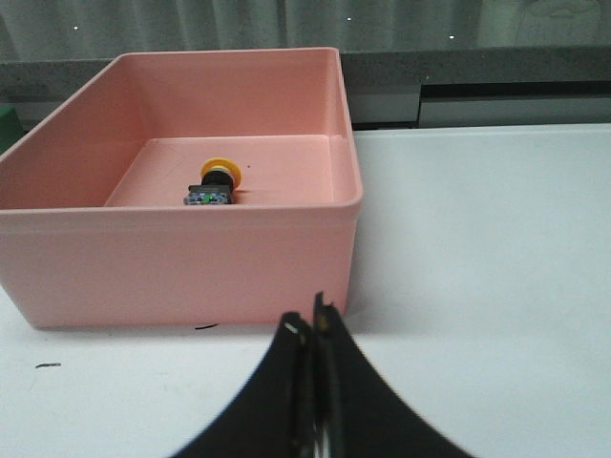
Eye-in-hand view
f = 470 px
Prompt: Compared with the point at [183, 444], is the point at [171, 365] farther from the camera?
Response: Yes

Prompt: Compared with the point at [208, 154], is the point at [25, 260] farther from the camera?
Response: No

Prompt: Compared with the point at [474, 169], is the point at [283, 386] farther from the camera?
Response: No

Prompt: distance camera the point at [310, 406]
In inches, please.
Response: 3.7 inches

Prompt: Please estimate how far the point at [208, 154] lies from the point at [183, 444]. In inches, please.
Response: 13.4 inches

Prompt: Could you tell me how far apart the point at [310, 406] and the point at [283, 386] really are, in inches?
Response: 0.7 inches

